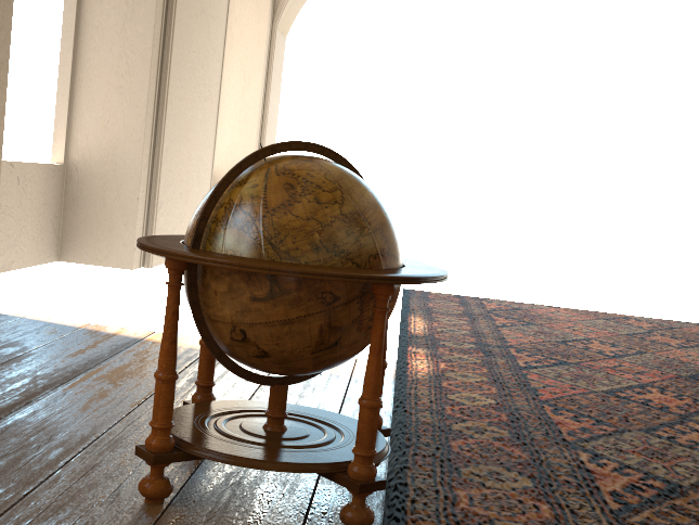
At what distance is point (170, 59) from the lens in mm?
11425

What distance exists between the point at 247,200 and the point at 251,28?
15.7 m

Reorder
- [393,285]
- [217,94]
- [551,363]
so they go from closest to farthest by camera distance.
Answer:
[393,285] < [551,363] < [217,94]

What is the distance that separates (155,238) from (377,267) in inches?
37.5

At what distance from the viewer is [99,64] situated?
11.0m

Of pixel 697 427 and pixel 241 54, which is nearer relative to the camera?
pixel 697 427

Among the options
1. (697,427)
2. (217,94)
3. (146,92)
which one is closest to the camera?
(697,427)

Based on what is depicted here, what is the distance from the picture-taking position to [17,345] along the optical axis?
245 inches

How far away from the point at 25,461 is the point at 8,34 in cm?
423

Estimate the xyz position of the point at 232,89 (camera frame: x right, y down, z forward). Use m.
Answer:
(-2.30, -3.39, 18.79)

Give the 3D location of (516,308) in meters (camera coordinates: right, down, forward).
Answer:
(1.96, 0.54, 11.43)

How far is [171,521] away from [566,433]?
2.74 meters

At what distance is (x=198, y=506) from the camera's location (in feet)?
12.1

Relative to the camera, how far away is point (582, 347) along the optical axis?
8.86m

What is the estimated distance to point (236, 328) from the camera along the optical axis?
363 cm

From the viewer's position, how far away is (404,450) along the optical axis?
4689 millimetres

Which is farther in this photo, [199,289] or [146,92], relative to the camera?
[146,92]

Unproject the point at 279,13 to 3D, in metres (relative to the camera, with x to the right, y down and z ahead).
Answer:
(-1.40, -4.92, 19.00)

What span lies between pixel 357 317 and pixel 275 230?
460 mm

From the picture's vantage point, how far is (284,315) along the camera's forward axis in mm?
3552

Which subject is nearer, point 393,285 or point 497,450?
point 393,285

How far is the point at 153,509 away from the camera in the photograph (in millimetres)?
3583

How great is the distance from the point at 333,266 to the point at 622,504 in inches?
70.2
